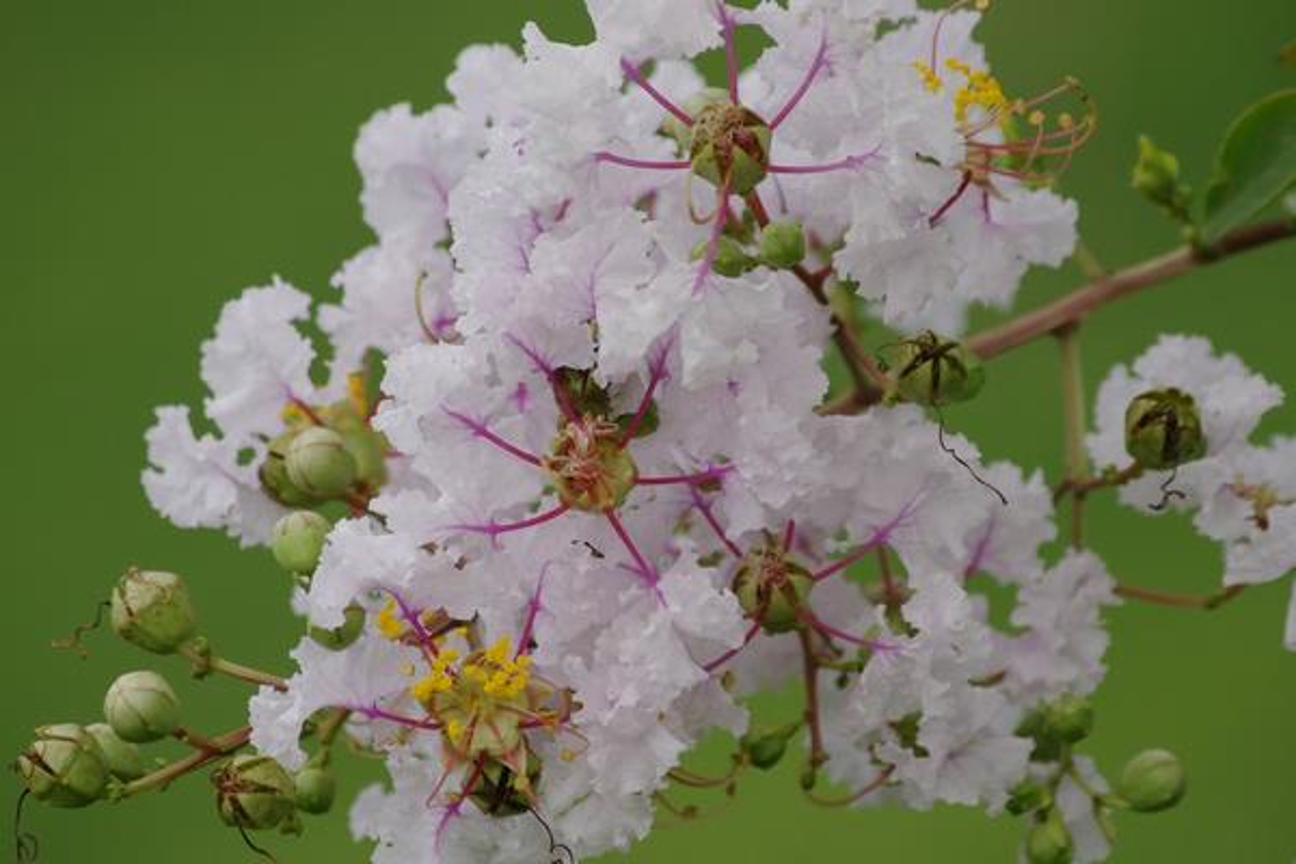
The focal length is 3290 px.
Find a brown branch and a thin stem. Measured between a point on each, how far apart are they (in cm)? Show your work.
Brown branch: at (1124, 286), depth ≈ 38.3 cm
Thin stem: at (1074, 424), depth ≈ 38.0 cm
Gap across the image ≈ 1.7 cm
Depth gap = 38.3 - 38.0 = 0.3 cm
Total distance = √(gap across the image² + depth gap²) = √(1.7² + 0.3²) = 1.7 cm
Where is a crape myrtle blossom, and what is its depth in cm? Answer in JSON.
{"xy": [1223, 463], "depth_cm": 36.9}
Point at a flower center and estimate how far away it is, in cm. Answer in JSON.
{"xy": [482, 698], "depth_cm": 33.6}
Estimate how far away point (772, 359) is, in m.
0.332
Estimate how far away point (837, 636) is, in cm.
35.3
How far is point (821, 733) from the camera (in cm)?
36.6
